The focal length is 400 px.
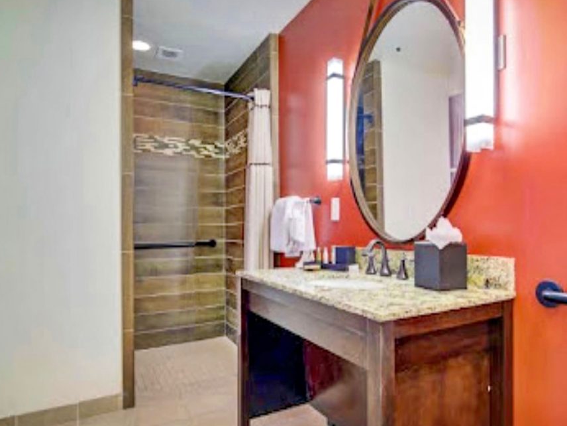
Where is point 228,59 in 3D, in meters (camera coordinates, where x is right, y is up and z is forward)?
(-0.46, 1.31, 3.40)

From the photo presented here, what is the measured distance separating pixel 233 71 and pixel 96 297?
2.33m

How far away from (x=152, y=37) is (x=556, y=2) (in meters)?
2.65

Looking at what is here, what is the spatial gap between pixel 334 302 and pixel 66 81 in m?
2.01

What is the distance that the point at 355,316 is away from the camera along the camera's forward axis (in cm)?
113

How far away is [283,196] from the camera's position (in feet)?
9.45

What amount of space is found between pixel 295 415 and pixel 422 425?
124 centimetres

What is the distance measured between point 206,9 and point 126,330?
6.87 ft

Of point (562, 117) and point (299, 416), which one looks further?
point (299, 416)

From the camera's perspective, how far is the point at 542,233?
47.5 inches

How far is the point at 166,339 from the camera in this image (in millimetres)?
3592

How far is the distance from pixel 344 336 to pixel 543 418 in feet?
2.20

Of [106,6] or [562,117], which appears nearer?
[562,117]

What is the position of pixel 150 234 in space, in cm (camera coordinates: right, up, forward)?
(-119, -19, 358)

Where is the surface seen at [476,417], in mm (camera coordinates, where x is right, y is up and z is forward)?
(629, -666, 1270)

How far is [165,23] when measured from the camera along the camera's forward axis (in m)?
2.81

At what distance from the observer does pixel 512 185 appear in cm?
130

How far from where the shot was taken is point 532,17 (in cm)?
125

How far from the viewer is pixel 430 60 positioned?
1.67 m

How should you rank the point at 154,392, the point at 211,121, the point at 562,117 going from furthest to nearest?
the point at 211,121 > the point at 154,392 > the point at 562,117

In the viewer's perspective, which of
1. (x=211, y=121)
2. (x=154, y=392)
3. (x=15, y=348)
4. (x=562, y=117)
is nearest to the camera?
(x=562, y=117)

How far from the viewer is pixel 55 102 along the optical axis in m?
2.24

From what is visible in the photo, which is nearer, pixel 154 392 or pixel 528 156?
pixel 528 156
